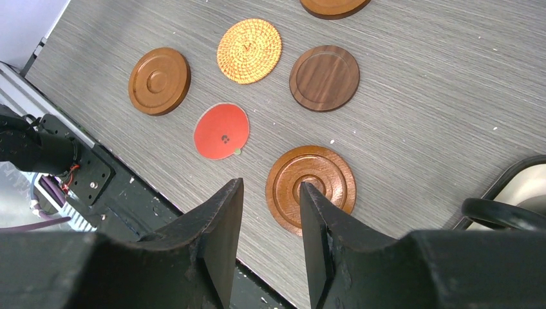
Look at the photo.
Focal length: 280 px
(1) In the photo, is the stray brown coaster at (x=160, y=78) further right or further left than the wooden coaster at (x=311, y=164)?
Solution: left
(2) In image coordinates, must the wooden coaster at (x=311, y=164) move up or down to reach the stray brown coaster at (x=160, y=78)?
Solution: up
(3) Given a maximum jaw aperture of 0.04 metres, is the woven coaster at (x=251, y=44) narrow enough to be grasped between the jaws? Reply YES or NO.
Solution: NO
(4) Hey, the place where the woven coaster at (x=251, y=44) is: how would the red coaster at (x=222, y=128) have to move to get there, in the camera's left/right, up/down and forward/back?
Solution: right: 0.040 metres, up: 0.120 metres, forward: 0.003 metres
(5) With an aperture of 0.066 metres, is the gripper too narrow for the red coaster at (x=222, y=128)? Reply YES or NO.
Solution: YES
